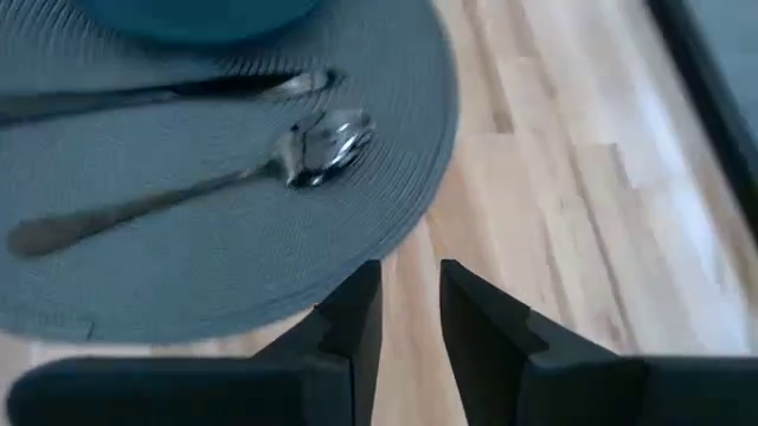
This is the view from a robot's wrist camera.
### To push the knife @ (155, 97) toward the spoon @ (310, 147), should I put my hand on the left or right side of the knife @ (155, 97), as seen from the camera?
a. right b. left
b

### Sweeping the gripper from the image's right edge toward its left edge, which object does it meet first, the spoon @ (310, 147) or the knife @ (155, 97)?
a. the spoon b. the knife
a

